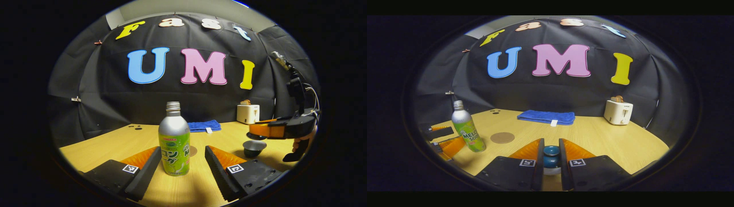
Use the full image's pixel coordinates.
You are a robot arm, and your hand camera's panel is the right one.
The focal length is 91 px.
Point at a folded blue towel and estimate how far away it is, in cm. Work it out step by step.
Location: (547, 117)
Opposite edges: (517, 116), (575, 118)
Size in the image = sqrt((575 - 517)**2 + (118 - 116)**2) = 58 px
Actual size ~ 37.2 cm
Depth = focal length * actual size / size in the image = 91 * 37.2 / 58 = 58.4 cm
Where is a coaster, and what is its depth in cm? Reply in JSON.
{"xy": [502, 138], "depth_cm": 30.6}
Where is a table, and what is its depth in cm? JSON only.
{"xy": [613, 144], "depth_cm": 26.9}
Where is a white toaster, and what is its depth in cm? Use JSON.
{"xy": [618, 112], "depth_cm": 42.8}
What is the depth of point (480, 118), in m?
0.495
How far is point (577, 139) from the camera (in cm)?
33.7
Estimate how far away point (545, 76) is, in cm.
57.7
